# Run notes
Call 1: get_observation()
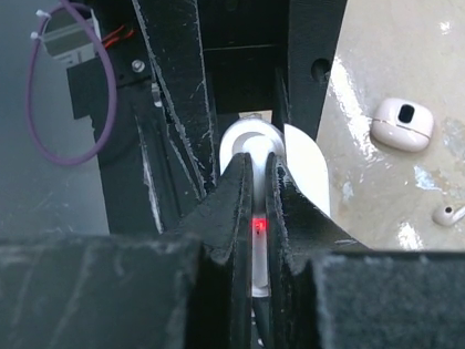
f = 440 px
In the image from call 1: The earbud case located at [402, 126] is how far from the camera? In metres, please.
About 0.386 meters.
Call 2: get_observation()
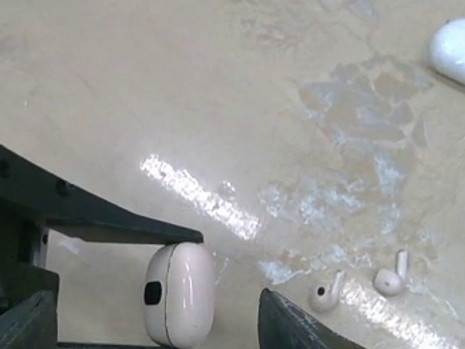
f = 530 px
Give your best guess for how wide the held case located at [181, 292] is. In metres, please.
Around 0.037 meters, I'd say.
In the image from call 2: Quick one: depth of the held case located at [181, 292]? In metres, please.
Roughly 0.259 meters from the viewpoint.
